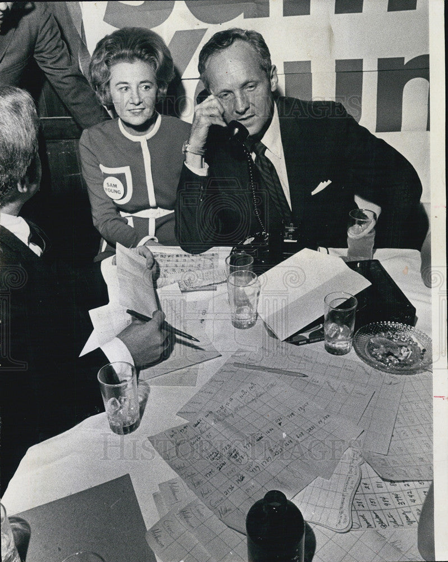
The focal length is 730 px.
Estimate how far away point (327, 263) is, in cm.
142.2
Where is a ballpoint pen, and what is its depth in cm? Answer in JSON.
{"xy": [270, 370], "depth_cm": 126.7}
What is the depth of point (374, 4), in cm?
134.0
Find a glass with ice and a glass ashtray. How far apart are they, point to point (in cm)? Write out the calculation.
Glass with ice: at (120, 396), depth ≈ 120.3 cm
Glass ashtray: at (394, 348), depth ≈ 129.5 cm
Offset across the image ≈ 47.9 cm
Depth offset = 129.5 − 120.3 = 9.2 cm
Total distance = √(offset across the image² + depth offset²) = √(47.9² + 9.2²) = 48.8 cm
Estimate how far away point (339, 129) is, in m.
1.454
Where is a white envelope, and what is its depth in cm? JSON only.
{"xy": [303, 289], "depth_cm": 139.3}
